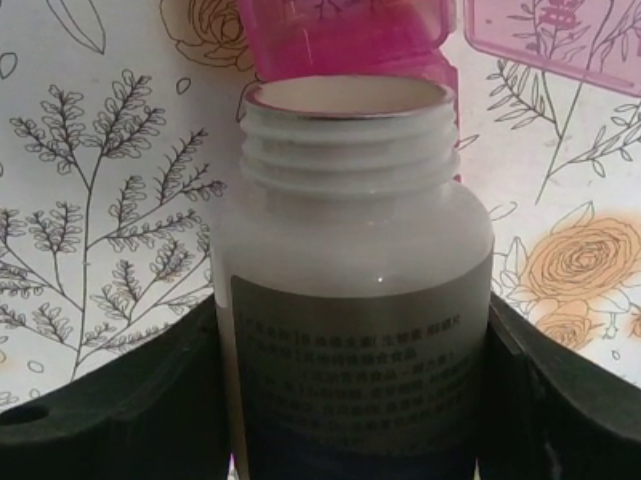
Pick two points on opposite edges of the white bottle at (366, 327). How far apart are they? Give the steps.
Real size ≈ 4.5 cm
Endpoints: (220, 327), (484, 327)
Size in the image = 484 - 220 = 264 px
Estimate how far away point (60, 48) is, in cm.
13.4
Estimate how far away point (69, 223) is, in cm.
16.6
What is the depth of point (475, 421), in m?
0.115
